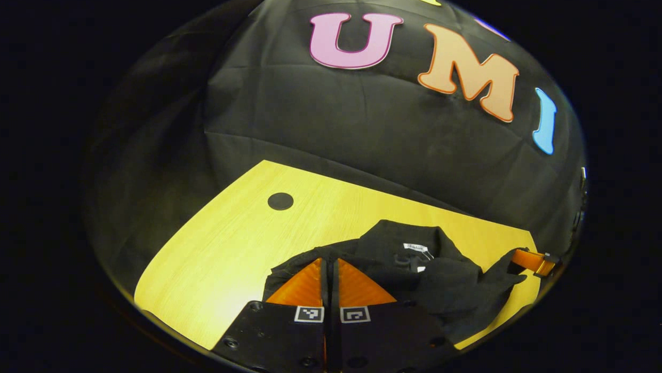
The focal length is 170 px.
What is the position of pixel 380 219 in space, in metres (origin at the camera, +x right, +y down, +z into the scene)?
(0.092, 0.070, 0.298)

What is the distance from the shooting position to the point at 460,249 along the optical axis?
249mm

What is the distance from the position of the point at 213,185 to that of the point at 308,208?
0.672m

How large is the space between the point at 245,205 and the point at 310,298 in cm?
24.6

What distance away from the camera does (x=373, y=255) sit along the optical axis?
227 mm

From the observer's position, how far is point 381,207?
1.099ft

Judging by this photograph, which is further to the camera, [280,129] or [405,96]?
[280,129]

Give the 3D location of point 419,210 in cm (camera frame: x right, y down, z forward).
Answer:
(20.2, 6.2, 34.6)

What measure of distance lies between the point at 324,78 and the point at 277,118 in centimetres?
22.3

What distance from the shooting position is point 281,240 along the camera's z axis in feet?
0.761

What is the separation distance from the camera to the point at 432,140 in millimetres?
404

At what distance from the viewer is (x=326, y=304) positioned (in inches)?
2.93

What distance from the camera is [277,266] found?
193 mm

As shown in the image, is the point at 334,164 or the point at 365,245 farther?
the point at 334,164

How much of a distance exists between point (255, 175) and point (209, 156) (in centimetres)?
47.3

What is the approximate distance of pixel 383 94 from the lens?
15.61 inches

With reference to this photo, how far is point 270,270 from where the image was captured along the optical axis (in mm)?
188

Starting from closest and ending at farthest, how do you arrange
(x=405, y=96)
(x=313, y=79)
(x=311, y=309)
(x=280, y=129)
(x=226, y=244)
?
(x=311, y=309)
(x=226, y=244)
(x=405, y=96)
(x=313, y=79)
(x=280, y=129)

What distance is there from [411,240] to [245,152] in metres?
0.640

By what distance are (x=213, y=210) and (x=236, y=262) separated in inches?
4.98

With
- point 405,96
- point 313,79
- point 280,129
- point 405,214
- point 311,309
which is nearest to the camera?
point 311,309

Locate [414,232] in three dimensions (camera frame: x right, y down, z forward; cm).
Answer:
(15.6, 9.8, 27.8)

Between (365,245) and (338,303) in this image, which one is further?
(365,245)
